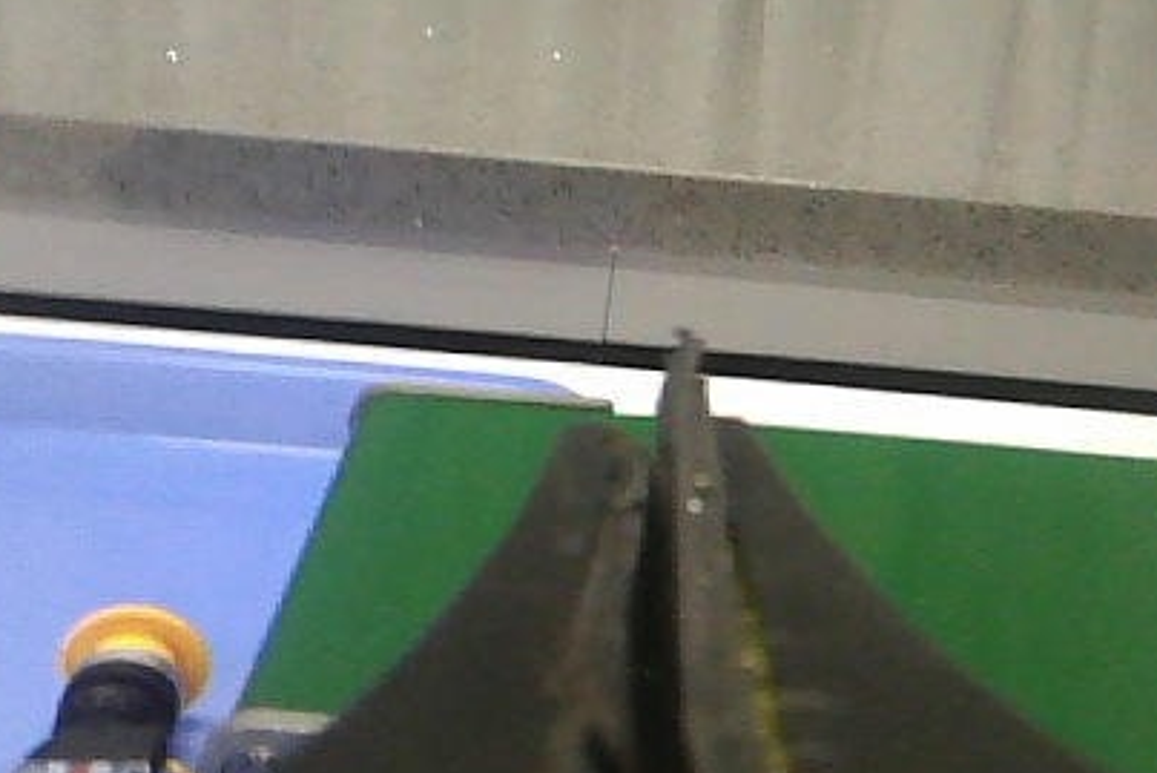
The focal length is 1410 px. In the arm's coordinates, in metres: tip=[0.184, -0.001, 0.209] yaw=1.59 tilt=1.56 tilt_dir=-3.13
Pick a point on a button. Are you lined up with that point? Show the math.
Button: pixel (99, 757)
Going straight down, the gripper lands: below the picture
Error right in the picture ≈ -0.105 m
Error up in the picture ≈ 0.173 m
Picture right, in the arm's axes = (cos(yaw), sin(yaw)) = (cos(1.59), sin(1.59)) = (-0.019, 1.000)
Picture up, in the arm's axes = (-sin(yaw), cos(yaw)) = (-1.000, -0.019)
Move = error right × picture right + error up × picture up = -0.105 × (-0.019, 1.000) + 0.173 × (-1.000, -0.019) = (-0.171, -0.108) m
Goal = tip + move = (0.184, -0.001) + (-0.171, -0.108) = (0.013, -0.109) m
Distance to move = √((-0.171)² + (-0.108)²) = 0.202 m
Lined up (within 0.02 m)? 0.202 ≥ 0.02, so no
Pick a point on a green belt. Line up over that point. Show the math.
Green belt: pixel (1109, 581)
Going straight down, the gripper lands: below the picture
Error right in the picture ≈ 0.147 m
Error up in the picture ≈ 0.223 m
Picture right, in the arm's axes = (cos(yaw), sin(yaw)) = (cos(1.59), sin(1.59)) = (-0.019, 1.000)
Picture up, in the arm's axes = (-sin(yaw), cos(yaw)) = (-1.000, -0.019)
Move = error right × picture right + error up × picture up = 0.147 × (-0.019, 1.000) + 0.223 × (-1.000, -0.019) = (-0.226, 0.143) m
Goal = tip + move = (0.184, -0.001) + (-0.226, 0.143) = (-0.042, 0.142) m
Distance to move = √((-0.226)² + 0.143²) = 0.267 m
Lined up before the move (within 0.02 m)? 0.267 ≥ 0.02, so no
